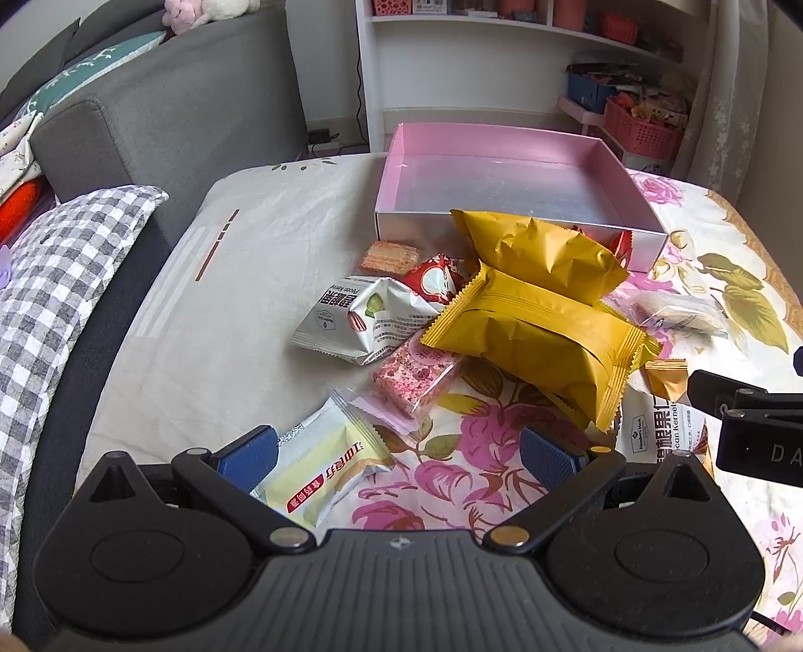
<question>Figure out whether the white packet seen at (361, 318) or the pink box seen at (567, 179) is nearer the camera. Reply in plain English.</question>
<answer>Checking the pink box seen at (567, 179) against the white packet seen at (361, 318), the one with less depth is the white packet.</answer>
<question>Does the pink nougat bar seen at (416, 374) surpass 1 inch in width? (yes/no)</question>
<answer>Yes</answer>
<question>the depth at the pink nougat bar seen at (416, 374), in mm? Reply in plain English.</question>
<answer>The z-distance from the camera to the pink nougat bar seen at (416, 374) is 219 millimeters.</answer>
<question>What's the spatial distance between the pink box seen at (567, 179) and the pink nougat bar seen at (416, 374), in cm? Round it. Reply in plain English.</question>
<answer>As the crow flies, the pink box seen at (567, 179) to the pink nougat bar seen at (416, 374) is 32 centimeters.</answer>
